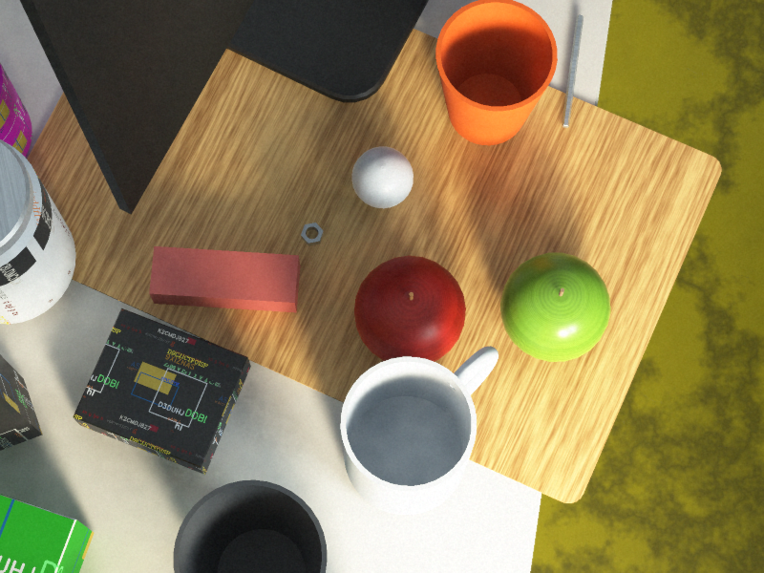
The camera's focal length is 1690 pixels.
Prompt: Estimate the distance that separates the mug near (412,430) and the spot at (41,57).
Response: ~35.5 centimeters

Prompt: How far from the camera would you say the spot at (41,57) is?
Response: ~113.7 centimeters

Prompt: Tell me the distance between the box near (162,391) and the spot at (673,392).
Response: ~95.4 centimeters

Prompt: Please determine how far apart the cup near (494,68) and the ball near (382,177) are.
Response: ~11.6 centimeters

Prompt: Distance of the spot at (563,127) relative to the spot at (24,138)?
Response: ~35.4 centimeters

Prompt: I want the one farther from the camera, the spot at (625,413) or the ball near (382,177).
Response: the spot at (625,413)

